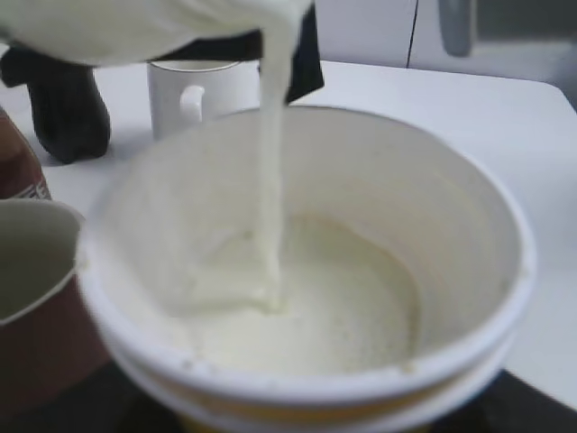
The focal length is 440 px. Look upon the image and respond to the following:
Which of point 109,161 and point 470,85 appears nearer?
point 109,161

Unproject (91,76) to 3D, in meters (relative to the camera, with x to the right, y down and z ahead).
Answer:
(-0.171, -0.109, 0.389)

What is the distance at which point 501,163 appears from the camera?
1.410ft

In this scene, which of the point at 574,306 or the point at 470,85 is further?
the point at 470,85

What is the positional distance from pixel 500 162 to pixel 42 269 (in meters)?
0.395

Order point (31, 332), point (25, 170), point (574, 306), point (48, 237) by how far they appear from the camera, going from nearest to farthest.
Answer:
point (31, 332)
point (48, 237)
point (25, 170)
point (574, 306)

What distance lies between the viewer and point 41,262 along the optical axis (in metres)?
0.207

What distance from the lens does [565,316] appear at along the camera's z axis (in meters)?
0.284

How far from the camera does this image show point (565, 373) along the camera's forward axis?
0.821ft

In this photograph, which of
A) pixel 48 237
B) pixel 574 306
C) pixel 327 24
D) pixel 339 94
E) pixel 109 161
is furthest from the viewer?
pixel 327 24

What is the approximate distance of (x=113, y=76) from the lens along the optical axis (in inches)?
22.66

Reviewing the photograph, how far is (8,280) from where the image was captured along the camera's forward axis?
20.7cm

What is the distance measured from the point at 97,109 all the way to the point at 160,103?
0.068 meters

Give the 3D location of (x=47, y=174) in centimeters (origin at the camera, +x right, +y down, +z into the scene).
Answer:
(-20.6, -2.3, 38.3)

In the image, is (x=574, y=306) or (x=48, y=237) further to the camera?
(x=574, y=306)

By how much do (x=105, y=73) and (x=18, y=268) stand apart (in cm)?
44.0

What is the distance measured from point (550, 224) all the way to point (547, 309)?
100mm

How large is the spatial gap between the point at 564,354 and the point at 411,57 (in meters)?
0.525

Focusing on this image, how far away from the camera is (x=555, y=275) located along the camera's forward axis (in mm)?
311

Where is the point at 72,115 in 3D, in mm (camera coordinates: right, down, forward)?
(-184, -73, 380)

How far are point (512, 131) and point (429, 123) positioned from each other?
0.090 m

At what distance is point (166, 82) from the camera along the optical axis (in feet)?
1.162

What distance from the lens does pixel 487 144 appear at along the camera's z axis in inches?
18.20
